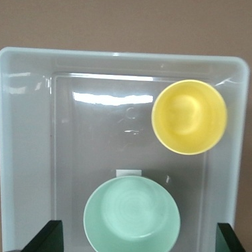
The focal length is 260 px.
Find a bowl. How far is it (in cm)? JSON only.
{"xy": [132, 220], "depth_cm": 36.8}
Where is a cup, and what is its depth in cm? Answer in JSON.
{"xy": [189, 116], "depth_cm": 34.5}
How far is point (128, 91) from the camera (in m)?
0.35
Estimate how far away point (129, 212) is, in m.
0.37
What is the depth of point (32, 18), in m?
0.34
